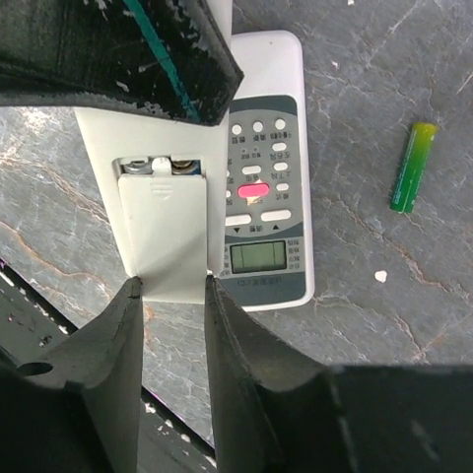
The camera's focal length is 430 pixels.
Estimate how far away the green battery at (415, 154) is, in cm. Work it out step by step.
True size: about 4.3 cm
Edge pixels: (398, 212), (425, 122)
Apparent size = sqrt((425 - 398)^2 + (212 - 122)^2) = 94 px
Depth = focal length * true size / apparent size = 430 * 4.3 / 94 = 19.7 cm
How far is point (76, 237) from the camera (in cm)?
23.5
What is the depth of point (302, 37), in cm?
19.5
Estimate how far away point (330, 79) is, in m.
0.199
